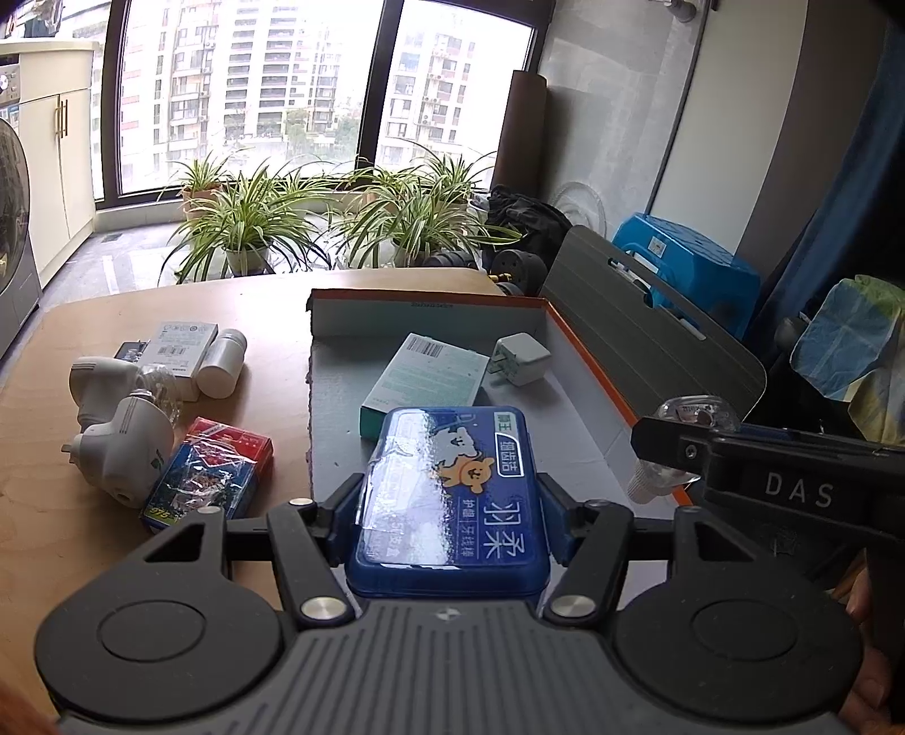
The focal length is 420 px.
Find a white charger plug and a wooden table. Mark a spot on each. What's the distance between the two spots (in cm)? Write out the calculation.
White charger plug: at (521, 359), depth ≈ 35.0 cm
Wooden table: at (141, 316), depth ≈ 34.6 cm
Gap across the image ≈ 38.2 cm
Depth gap = 35.0 - 34.6 = 0.4 cm
Distance = √(gap across the image² + depth gap²) = √(38.2² + 0.4²) = 38.2 cm
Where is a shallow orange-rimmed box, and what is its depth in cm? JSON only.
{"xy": [588, 372], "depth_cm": 34.0}
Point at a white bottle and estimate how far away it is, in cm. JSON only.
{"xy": [224, 368], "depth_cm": 27.5}
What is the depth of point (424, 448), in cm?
14.3
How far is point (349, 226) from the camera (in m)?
1.237
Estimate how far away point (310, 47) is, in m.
1.227
